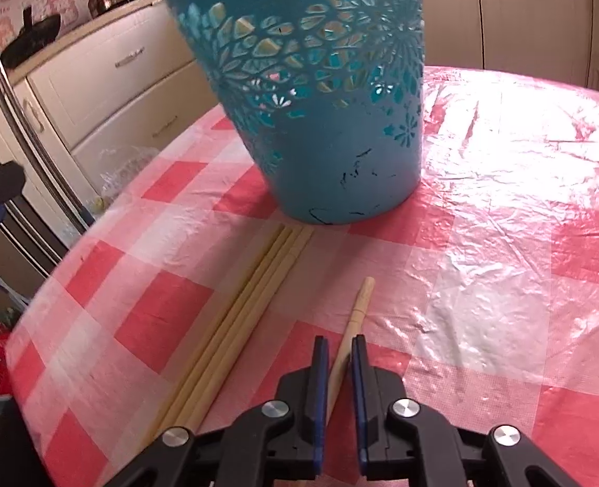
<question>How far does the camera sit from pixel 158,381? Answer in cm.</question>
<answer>14.4 centimeters.</answer>
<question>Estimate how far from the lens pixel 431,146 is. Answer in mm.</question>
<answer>210 millimeters.</answer>
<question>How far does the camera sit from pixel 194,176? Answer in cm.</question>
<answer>28.1 centimeters.</answer>
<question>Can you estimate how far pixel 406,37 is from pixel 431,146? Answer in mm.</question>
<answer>108 millimeters.</answer>
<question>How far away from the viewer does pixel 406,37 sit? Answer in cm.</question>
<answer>11.6 centimeters.</answer>
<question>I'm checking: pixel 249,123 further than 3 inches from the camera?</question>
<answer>Yes.</answer>
